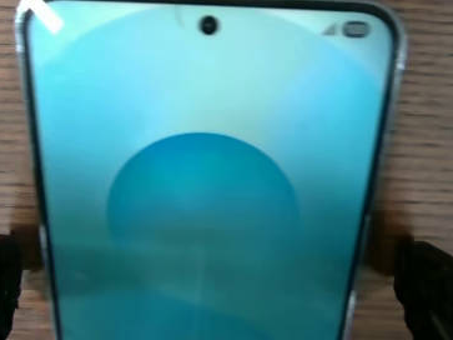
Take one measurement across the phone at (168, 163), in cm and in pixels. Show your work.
Actual size ≈ 7.8 cm
Opposite edges: (34, 163), (378, 163)
Apparent size = 378 - 34 = 344 px
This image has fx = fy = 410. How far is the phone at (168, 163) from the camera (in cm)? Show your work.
Distance = focal length · actual size / apparent size = 410 · 7.8 / 344 = 9.3 cm
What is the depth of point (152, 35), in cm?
8.1
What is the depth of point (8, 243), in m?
0.090
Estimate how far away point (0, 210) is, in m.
0.098
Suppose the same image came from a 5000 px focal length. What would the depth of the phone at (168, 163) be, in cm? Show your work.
Distance = focal length · actual size / apparent size = 5000 · 7.8 / 344 = 113.4 cm
